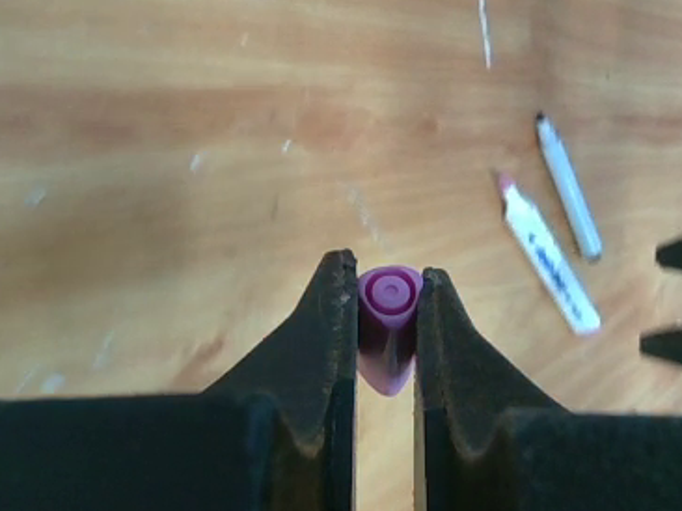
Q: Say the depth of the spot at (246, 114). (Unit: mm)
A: ~189 millimeters
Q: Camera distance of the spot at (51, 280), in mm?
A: ~159 millimeters
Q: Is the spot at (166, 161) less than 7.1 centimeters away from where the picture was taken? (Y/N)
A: N
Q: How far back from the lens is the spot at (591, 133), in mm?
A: ~332 millimeters
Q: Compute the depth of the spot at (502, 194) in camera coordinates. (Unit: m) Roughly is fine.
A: ~0.28 meters
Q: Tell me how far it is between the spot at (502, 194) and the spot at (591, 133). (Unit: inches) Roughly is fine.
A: ~3 inches
